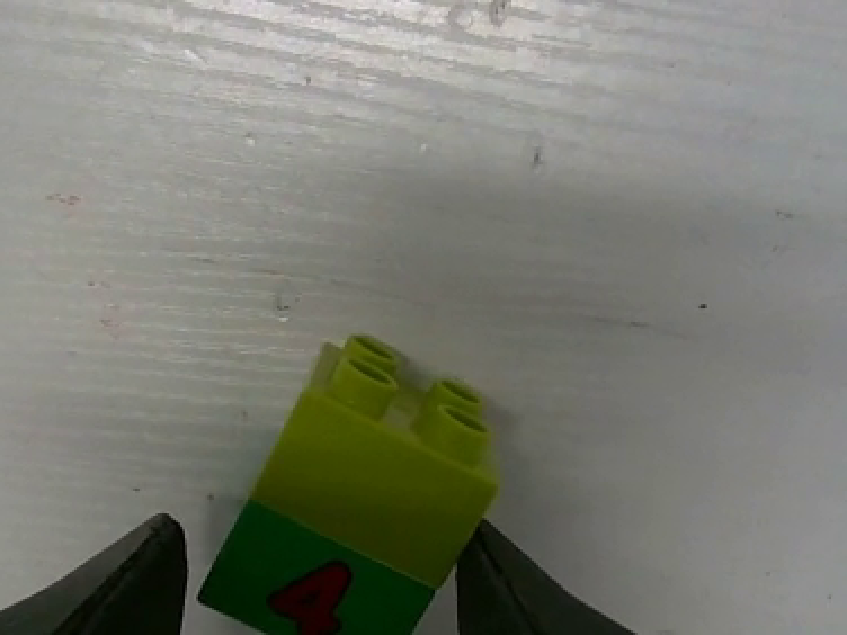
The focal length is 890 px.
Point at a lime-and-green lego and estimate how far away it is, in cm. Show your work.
Position in the image: (372, 494)
Endpoints: (269, 460), (458, 555)
Size in pixels = √((458 − 269)² + (555 − 460)²) = 212 px
Real size ≈ 3.0 cm
Distance = focal length × real size ÷ size in pixels = 890 × 3.0 ÷ 212 = 12.6 cm
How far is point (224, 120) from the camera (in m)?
0.143
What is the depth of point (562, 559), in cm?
16.5
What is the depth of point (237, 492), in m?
0.164
